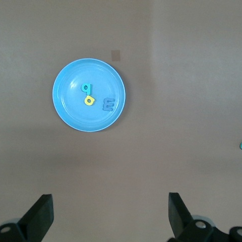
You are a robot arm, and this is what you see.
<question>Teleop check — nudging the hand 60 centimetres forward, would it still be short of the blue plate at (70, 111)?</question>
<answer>No</answer>
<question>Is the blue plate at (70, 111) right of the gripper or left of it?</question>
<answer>Left</answer>
